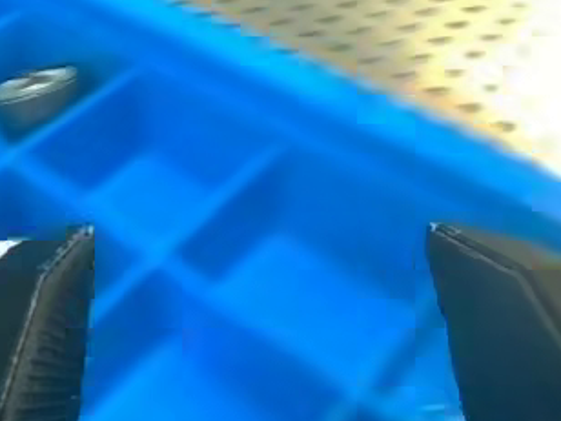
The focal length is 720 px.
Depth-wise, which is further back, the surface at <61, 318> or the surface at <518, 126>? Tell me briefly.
The surface at <518, 126>, I'd say.
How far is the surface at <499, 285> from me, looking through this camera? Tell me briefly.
I'd estimate 3.3 inches.
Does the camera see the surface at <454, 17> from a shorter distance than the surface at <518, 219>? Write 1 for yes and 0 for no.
0
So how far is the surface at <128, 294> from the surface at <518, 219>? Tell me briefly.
Around 3.5 inches, point to point.
